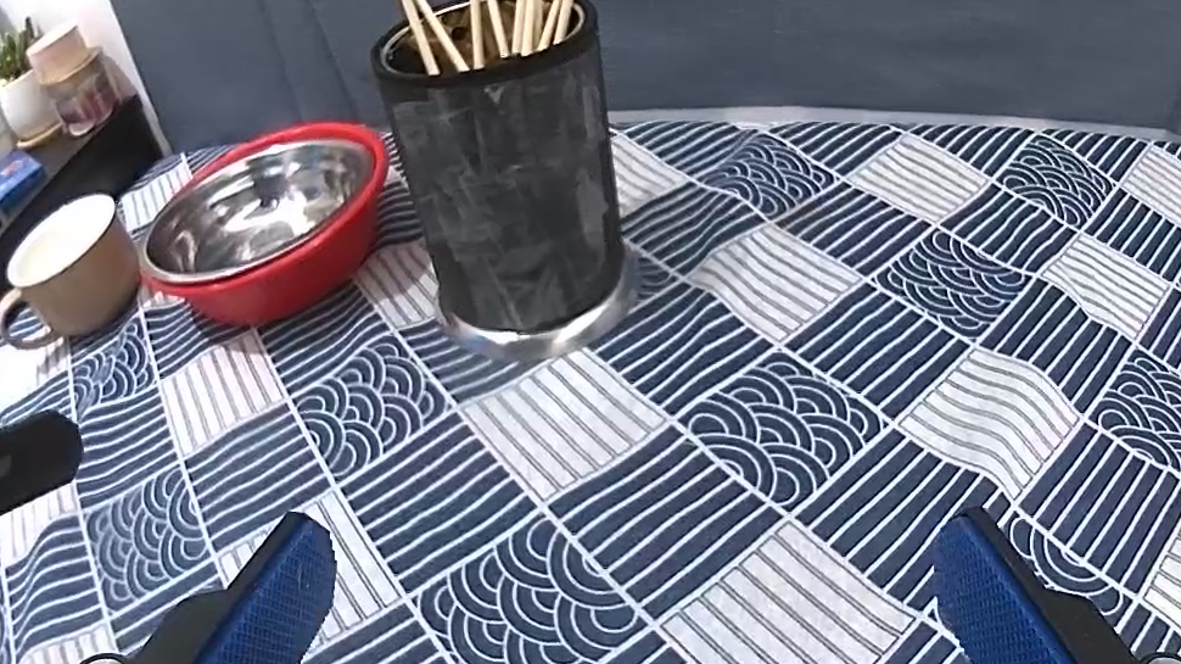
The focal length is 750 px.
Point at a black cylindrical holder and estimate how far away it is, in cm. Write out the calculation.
Pixel: (514, 205)
Edge pixels: (413, 197), (613, 171)
Apparent size = √((613 − 413)² + (197 − 171)²) = 202 px
Actual size ≈ 9.6 cm
Depth = focal length × actual size / apparent size = 750 × 9.6 / 202 = 35.6 cm
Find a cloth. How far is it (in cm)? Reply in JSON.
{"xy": [871, 473], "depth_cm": 32.0}
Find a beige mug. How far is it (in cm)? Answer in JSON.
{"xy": [73, 264], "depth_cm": 40.3}
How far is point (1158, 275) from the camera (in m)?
0.389
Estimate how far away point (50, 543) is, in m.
0.317
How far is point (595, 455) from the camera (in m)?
0.344
